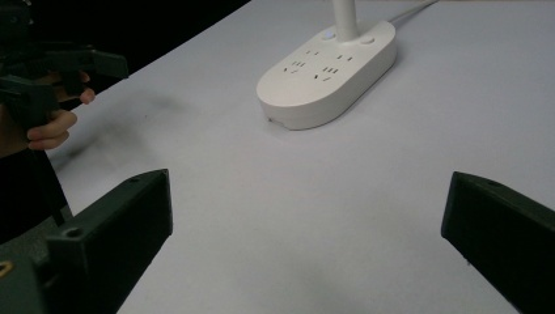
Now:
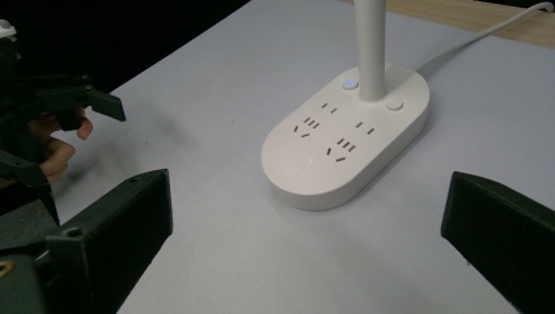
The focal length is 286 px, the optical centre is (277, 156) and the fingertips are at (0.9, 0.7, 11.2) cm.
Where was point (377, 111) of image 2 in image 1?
[353, 47]
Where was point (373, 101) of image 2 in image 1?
[349, 40]
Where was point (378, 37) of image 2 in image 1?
out of view
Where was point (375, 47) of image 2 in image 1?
out of view
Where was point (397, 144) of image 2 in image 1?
[374, 66]
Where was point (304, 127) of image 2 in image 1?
[292, 67]
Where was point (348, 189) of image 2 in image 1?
[337, 100]
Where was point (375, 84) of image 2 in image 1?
[349, 25]
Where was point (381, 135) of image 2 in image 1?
[359, 59]
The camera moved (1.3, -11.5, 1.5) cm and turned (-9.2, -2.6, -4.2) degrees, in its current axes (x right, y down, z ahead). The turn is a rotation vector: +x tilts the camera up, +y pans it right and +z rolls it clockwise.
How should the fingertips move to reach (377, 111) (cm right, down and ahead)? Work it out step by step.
In image 1: (353, 47)
Lens distortion: small
With the camera's turn undone = (353, 47) rotated by (9.2, 2.6, 4.2) degrees = (384, -4)
Shift in y = -4 - 111 = -115 px
Pixels from centre = -4 - 156 = -160 px
Depth = (focal length * move down - pixels from centre * move ahead) / shift = (286 * (-11.5) - (-160) * 1.5) / (-115) = (-3289 - (-240)) / (-115) = -3049 / (-115) = 26.5 cm
Right of the camera = (x - centre x) * depth / focal length = (377 - 277) * 26.5 / 286 = 9.3 cm
Down from the camera = (y - centre y) * depth / focal length = (111 - 156) * 26.5 / 286 = -4.2 cm
Offset = (right, down, depth) - fingertips = (9.3, -4.2, 26.5) - (0.9, 0.7, 11.2) = (8.4, -4.9, 15.3) cm
Is that point where the fingertips would close? no
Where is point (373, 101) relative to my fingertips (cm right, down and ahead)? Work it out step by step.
In image 1: (349, 40)
Lens distortion: small
With the camera's turn undone = (349, 40) rotated by (9.2, 2.6, 4.2) degrees = (381, -13)
Shift in y = -13 - 101 = -114 px
Pixels from centre = -13 - 156 = -169 px
Depth = (focal length * move down - pixels from centre * move ahead) / shift = (286 * (-11.5) - (-169) * 1.5) / (-114) = (-3289 - (-253.5)) / (-114) = -3035.5 / (-114) = 26.6 cm
Right of the camera ~ 9.1 cm
Down from the camera ~ -5.2 cm
Offset = (right, down, depth) - fingertips = (9.1, -5.2, 26.6) - (0.9, 0.7, 11.2) = (8.2, -5.9, 15.4) cm
Is that point where the fingertips would close? no
